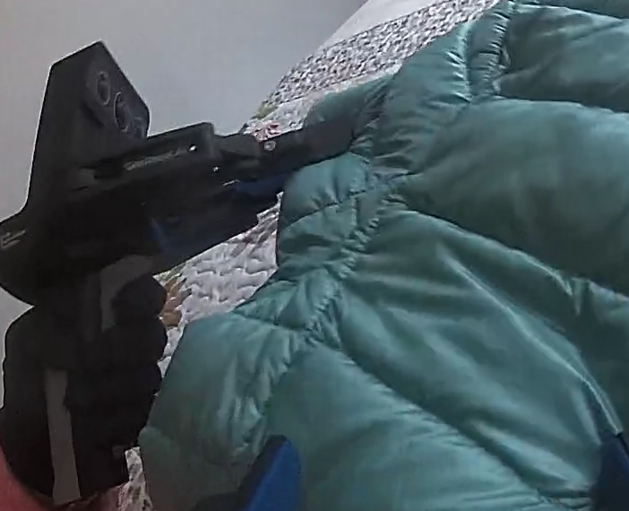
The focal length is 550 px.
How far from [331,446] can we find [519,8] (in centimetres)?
19.0

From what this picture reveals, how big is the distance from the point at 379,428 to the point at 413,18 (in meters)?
0.686

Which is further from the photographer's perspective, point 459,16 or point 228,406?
point 459,16

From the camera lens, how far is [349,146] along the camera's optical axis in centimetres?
23.7

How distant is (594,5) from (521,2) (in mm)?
42

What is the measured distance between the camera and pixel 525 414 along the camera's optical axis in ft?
0.349

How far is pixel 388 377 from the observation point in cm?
13.3

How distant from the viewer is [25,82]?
105.7cm

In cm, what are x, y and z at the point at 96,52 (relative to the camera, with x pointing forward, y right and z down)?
(22.8, -10.5, -9.3)

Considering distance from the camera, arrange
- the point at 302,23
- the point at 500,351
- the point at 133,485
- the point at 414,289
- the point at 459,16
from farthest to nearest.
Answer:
1. the point at 302,23
2. the point at 459,16
3. the point at 133,485
4. the point at 414,289
5. the point at 500,351

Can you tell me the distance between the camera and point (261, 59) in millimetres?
1395

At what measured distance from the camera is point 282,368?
0.156m

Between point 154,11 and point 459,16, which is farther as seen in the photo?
point 154,11

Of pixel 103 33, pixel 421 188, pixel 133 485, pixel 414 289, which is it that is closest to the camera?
pixel 414 289

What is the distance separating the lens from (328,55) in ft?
2.658

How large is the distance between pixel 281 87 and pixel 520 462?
0.794 m

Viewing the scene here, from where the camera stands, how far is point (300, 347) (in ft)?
0.520

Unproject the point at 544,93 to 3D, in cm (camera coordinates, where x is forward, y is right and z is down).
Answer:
(16.3, 7.3, -5.5)

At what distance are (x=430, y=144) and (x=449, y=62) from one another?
0.054 meters

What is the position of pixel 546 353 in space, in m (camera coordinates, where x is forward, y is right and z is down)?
(0.111, 0.051, 0.022)

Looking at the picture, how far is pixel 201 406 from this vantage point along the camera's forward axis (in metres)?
0.173

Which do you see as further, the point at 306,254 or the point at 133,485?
the point at 133,485

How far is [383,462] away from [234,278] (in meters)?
0.371
